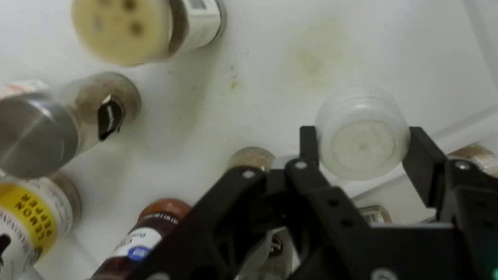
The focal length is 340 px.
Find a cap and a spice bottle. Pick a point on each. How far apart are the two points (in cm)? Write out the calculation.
Cap: at (35, 128), depth ≈ 17.7 cm
Spice bottle: at (162, 215), depth ≈ 26.9 cm
Gap across the image ≈ 7.8 cm
Depth gap = 26.9 - 17.7 = 9.2 cm
Straight-line distance = sqrt(gap across the image^2 + depth gap^2) = sqrt(7.8^2 + 9.2^2) = 12.1 cm
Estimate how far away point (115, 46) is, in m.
0.144
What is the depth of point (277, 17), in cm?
24.8
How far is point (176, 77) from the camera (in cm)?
26.1
